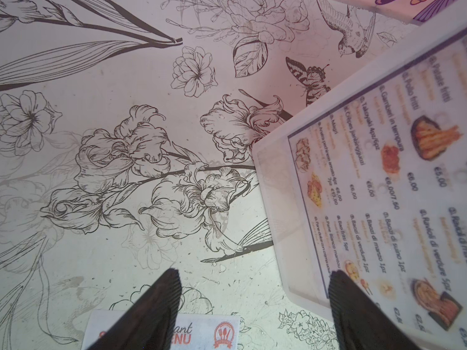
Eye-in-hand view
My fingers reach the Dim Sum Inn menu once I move 8.8 centimetres to the right, 3.8 centimetres up and 3.1 centimetres forward.
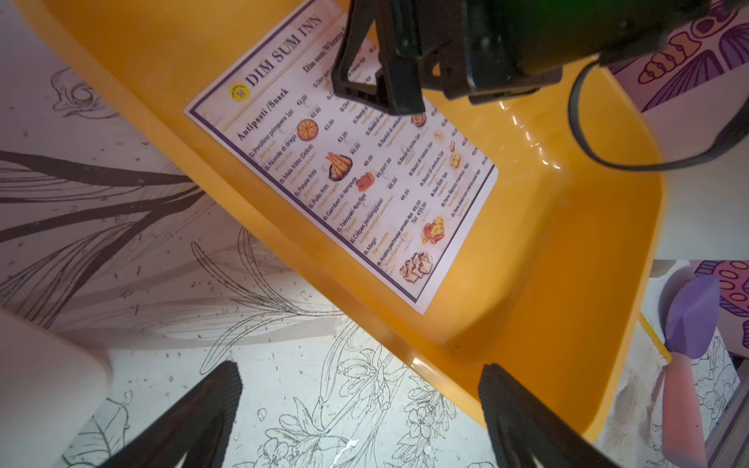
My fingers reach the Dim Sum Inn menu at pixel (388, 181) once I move 2.1 centimetres to the right, 2.7 centimetres up and 13.6 centimetres forward.
